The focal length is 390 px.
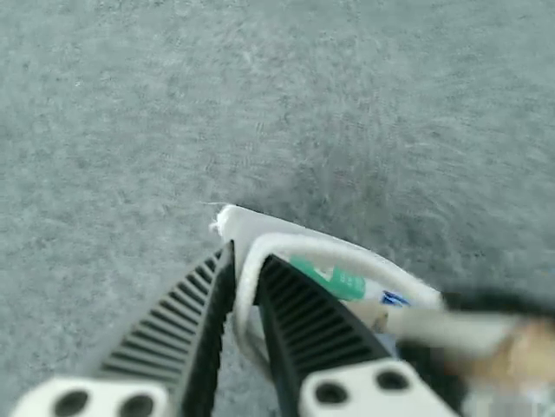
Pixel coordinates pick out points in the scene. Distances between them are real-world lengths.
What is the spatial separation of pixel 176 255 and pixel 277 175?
97 mm

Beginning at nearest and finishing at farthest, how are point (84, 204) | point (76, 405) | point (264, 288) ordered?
point (76, 405) < point (264, 288) < point (84, 204)

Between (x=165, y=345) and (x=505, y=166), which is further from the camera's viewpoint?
(x=505, y=166)

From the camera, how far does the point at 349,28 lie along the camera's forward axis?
34.8cm

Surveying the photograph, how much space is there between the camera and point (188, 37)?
335 mm

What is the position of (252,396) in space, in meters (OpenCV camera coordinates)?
(-0.016, 0.124, 0.262)

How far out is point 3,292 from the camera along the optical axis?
0.272 metres

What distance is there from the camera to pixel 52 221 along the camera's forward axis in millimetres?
286

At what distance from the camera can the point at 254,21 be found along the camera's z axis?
344mm

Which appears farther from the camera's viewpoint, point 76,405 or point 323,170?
point 323,170

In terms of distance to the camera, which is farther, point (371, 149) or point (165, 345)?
point (371, 149)

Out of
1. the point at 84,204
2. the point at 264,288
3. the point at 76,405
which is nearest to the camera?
the point at 76,405

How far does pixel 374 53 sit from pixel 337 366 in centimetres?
32.0

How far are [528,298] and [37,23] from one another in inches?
17.74

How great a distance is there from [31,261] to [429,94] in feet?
1.106

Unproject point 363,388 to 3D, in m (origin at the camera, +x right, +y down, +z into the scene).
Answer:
(0.016, 0.032, 0.072)

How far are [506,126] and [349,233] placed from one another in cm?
16.7

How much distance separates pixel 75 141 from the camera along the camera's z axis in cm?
30.4

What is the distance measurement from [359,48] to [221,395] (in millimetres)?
298

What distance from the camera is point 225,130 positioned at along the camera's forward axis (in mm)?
314

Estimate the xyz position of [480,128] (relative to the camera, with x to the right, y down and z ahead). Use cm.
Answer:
(17.0, -6.9, 32.8)

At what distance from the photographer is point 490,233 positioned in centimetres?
30.2

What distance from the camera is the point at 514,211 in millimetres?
308
